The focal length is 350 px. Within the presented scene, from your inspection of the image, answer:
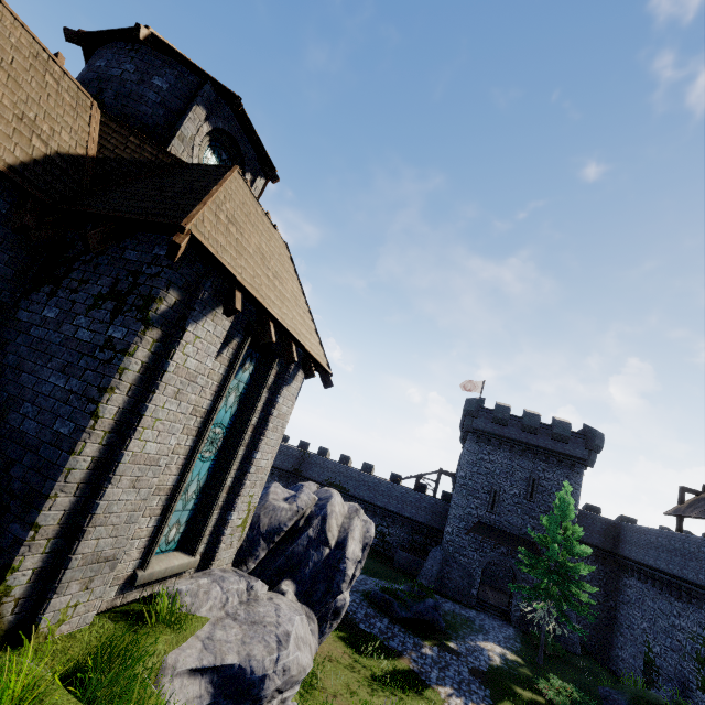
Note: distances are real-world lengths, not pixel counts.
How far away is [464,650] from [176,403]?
2250 centimetres

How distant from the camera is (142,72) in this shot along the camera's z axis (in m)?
9.15

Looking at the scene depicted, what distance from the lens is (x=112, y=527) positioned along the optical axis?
5422 mm

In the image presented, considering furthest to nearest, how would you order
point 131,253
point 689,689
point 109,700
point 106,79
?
point 689,689 → point 106,79 → point 131,253 → point 109,700

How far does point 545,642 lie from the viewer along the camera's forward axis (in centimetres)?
2416

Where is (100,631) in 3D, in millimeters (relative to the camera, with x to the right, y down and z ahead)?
(-3877, 4301, 5430)

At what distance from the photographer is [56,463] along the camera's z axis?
4.79 metres

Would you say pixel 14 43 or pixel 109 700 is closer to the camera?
pixel 109 700

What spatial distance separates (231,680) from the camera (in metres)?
5.99

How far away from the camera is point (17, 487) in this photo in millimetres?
4805

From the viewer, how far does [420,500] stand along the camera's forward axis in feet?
117

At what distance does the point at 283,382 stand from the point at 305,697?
994 cm

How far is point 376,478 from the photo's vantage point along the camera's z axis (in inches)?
1478

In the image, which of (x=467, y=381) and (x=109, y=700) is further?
(x=467, y=381)

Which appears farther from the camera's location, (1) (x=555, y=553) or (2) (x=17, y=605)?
(1) (x=555, y=553)

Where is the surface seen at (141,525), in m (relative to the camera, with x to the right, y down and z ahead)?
(-3.72, 3.06, 6.22)

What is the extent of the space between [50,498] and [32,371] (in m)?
2.09

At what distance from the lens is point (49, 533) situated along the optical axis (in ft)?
15.6

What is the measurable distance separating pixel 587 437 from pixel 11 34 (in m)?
38.7

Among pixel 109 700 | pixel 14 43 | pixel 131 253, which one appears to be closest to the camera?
pixel 109 700

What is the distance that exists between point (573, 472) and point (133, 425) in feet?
116

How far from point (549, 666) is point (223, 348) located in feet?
93.2

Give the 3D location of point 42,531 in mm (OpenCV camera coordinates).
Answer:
(-4096, 2365, 4656)
